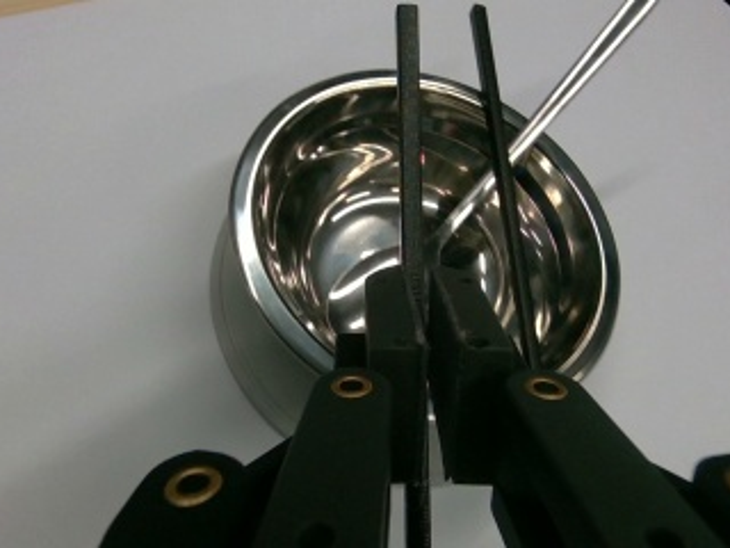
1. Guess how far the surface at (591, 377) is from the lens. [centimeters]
It's about 21.2 centimeters away.
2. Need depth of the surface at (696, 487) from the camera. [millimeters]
Somewhere near 57 millimeters.
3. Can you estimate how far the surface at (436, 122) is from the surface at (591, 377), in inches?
About 5.0 inches apart.
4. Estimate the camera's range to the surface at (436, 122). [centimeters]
Close to 20.5 centimeters.
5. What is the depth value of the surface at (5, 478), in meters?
About 0.149 meters.
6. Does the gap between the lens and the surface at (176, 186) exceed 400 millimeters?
nope
